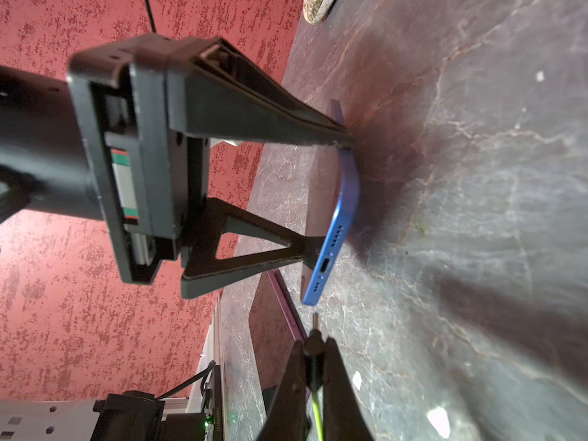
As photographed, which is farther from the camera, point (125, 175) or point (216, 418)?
point (216, 418)

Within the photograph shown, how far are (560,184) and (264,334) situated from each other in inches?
9.43

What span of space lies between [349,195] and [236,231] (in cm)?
10.9

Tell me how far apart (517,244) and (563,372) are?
0.034 meters

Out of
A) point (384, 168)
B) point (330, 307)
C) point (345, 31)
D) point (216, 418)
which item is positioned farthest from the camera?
point (216, 418)

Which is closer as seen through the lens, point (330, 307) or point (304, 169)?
point (330, 307)

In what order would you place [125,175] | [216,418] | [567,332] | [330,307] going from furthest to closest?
[216,418] → [330,307] → [125,175] → [567,332]

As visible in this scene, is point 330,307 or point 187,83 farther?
point 330,307

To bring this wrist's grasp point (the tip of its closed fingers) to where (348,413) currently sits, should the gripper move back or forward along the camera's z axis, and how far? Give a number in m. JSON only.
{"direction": "back", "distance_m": 0.032}

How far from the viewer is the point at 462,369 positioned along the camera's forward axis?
0.280ft

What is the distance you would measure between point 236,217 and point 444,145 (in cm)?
13.0

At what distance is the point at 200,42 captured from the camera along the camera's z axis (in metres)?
0.100

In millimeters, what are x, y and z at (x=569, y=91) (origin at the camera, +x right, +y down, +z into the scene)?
(89, -39, 73)

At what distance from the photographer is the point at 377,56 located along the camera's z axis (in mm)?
188

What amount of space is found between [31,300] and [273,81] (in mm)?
683

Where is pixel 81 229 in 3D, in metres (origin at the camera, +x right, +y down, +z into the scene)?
(-0.424, 0.016, 0.524)

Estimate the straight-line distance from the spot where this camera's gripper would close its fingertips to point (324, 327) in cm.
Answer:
8.0

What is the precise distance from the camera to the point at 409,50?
0.503 ft

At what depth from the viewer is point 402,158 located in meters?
0.138

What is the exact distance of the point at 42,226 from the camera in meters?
0.505

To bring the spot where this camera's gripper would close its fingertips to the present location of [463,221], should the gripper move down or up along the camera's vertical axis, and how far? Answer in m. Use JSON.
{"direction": "up", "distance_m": 0.049}

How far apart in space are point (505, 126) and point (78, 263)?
2.283 feet

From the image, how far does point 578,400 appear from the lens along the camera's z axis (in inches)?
2.32

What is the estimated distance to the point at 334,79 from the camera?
0.259 m

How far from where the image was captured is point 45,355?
55.8cm

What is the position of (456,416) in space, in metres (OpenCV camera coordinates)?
(0.057, 0.064, 0.084)

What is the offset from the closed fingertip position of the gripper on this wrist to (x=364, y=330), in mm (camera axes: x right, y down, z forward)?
(32, 7, 39)
